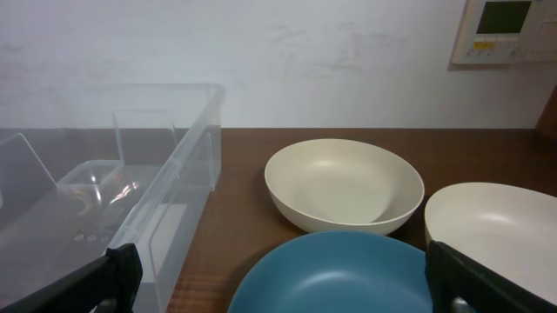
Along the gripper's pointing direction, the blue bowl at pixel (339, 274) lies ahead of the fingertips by 13.2 centimetres.
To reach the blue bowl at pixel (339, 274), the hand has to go right.
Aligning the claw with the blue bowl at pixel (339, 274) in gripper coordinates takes 6.2 centimetres to the right and 15.0 centimetres down.
